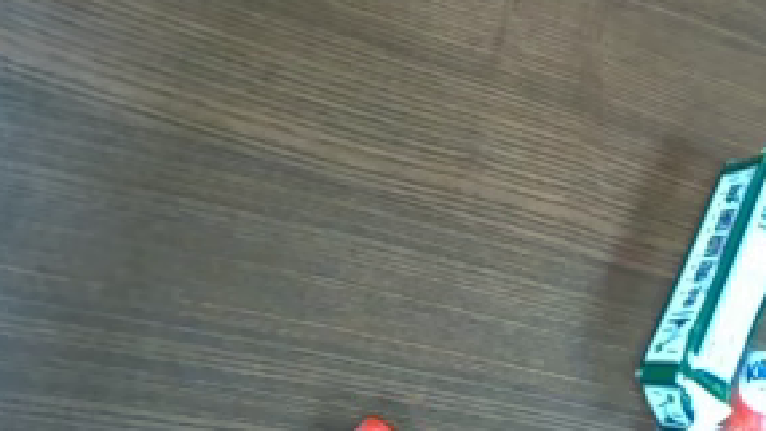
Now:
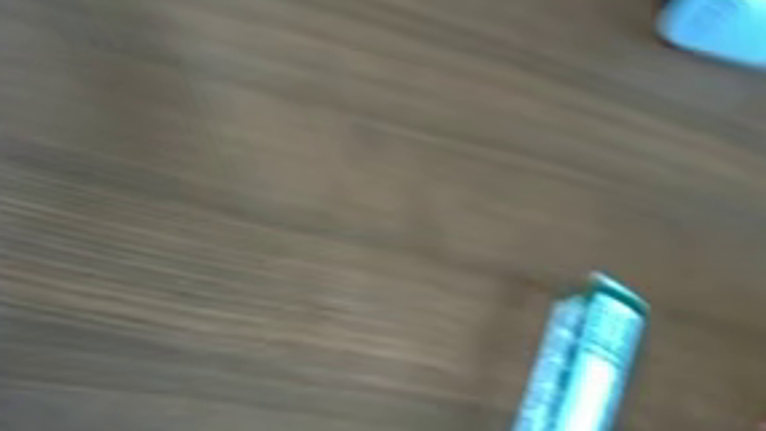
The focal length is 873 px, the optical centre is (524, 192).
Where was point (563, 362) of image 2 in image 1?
[729, 234]
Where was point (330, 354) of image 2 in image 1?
[484, 202]
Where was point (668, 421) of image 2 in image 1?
out of view
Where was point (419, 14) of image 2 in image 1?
out of view
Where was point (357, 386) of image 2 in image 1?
[510, 238]
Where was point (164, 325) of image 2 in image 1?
[322, 157]
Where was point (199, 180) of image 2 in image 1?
[360, 13]
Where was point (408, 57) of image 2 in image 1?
out of view
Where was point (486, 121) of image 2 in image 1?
out of view
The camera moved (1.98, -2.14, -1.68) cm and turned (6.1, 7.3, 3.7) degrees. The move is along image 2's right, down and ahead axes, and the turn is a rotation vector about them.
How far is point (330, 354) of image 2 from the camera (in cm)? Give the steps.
Match in image 1: (484, 202)
Lens distortion: small
Corrected for the turn = (484, 202) rotated by (-6.1, -7.3, -3.7) degrees = (374, 303)
Shift in y = 303 - 354 = -51 px
Pixels from centre = 303 - 192 = 111 px
Depth = (focal length × move down - pixels from centre × move ahead) / shift = (873 × (-2.14) - 111 × (-1.68)) / (-51) = (-1868.22 - (-186.48)) / (-51) = -1681.74 / (-51) = 33.0 cm
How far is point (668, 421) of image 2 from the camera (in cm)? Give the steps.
Match in image 1: out of view, so can't triangulate
Estimated depth ≈ 38.4 cm
